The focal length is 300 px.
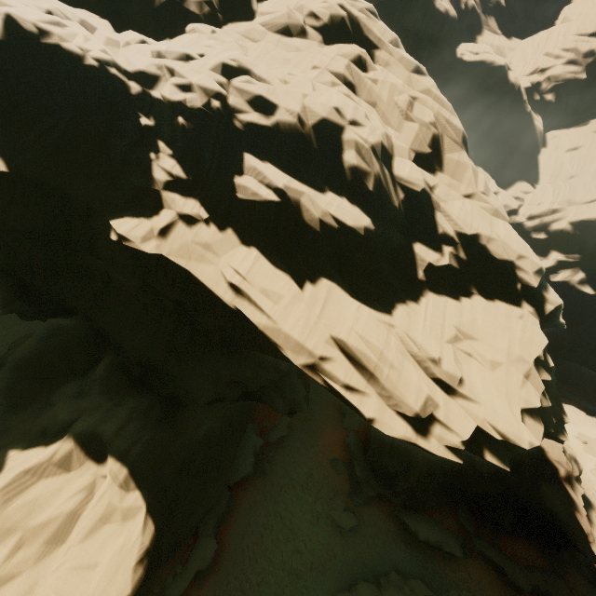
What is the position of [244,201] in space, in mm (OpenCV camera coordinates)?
(-2128, -3831, 11844)

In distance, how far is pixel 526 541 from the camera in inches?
852

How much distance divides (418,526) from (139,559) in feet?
60.9

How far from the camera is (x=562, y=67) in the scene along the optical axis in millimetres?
48812

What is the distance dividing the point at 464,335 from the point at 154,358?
13855 mm

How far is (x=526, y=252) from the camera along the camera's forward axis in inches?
547

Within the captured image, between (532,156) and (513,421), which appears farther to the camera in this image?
(532,156)

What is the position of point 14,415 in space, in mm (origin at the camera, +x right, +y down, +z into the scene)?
(-10653, 4426, 11195)

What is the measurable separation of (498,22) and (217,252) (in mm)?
78054

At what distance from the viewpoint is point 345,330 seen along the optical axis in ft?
34.9

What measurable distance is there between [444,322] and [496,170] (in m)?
53.3

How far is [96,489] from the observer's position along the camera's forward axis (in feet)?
36.9

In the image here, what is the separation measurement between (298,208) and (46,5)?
12.9 metres

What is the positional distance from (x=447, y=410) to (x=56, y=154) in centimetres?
1777

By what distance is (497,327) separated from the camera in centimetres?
1306

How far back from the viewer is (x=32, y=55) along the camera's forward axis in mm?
10648

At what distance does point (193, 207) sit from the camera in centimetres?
1213

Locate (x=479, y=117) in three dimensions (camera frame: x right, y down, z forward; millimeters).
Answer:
(31207, -31047, 51344)

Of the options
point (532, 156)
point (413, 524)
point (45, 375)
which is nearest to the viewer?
point (45, 375)

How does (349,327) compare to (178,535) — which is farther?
(178,535)

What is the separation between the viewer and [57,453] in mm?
10961

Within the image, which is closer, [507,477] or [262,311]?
[262,311]

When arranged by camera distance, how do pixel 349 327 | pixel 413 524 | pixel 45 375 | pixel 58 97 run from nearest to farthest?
pixel 349 327, pixel 58 97, pixel 45 375, pixel 413 524
